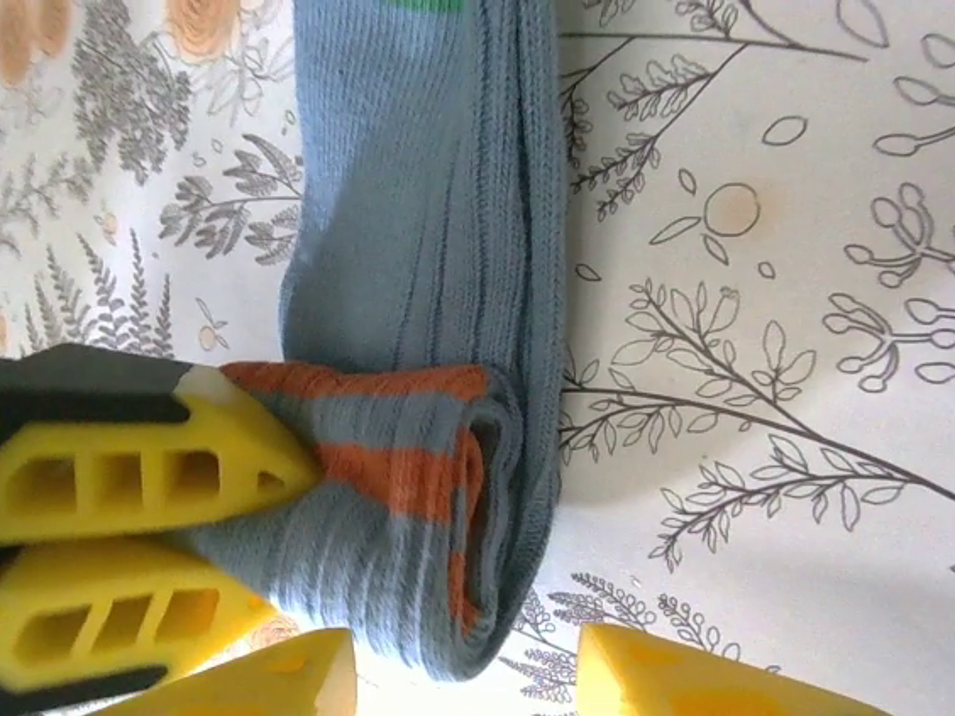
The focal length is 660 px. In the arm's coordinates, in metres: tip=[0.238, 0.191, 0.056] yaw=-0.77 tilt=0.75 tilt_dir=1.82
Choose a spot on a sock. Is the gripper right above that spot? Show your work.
Sock: pixel (425, 266)
Going straight down, the gripper lands at: (613, 571)
Error right in the picture ≈ -0.036 m
Error up in the picture ≈ 0.061 m
Picture right, in the arm's axes = (cos(yaw), sin(yaw)) = (cos(-0.77), sin(-0.77)) = (0.718, -0.696)
Picture up, in the arm's axes = (-sin(yaw), cos(yaw)) = (0.696, 0.718)
Move = error right × picture right + error up × picture up = -0.036 × (0.718, -0.696) + 0.061 × (0.696, 0.718) = (0.017, 0.069) m
Goal = tip + move = (0.238, 0.191) + (0.017, 0.069) = (0.255, 0.260) m
Distance to move = √(0.017² + 0.069²) = 0.071 m
Lined up (within 0.02 m)? 0.071 ≥ 0.02, so no
